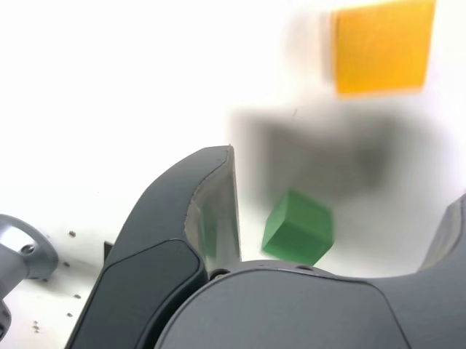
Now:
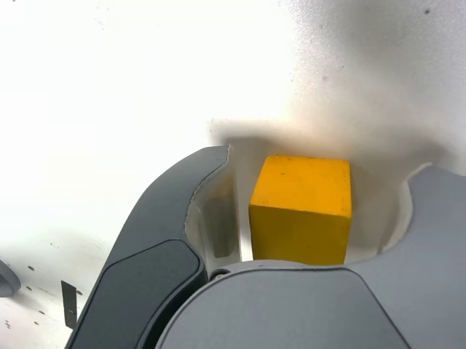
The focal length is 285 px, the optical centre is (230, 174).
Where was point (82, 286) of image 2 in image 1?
hidden
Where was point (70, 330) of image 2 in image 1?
hidden
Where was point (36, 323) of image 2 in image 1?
[69, 314]
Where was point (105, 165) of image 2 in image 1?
[169, 69]
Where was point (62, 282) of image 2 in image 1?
[105, 243]
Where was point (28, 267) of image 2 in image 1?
[69, 233]
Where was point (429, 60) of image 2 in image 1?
out of view
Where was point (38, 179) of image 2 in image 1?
[94, 109]
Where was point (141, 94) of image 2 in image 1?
out of view
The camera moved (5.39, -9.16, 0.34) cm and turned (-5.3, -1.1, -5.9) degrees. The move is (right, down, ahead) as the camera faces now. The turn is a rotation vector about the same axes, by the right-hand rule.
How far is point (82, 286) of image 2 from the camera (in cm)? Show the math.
Match in image 1: hidden, so can't triangulate
Depth by eye ~ 32.0 cm
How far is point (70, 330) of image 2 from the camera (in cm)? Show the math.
Match in image 1: hidden, so can't triangulate
Depth by eye ~ 42.6 cm
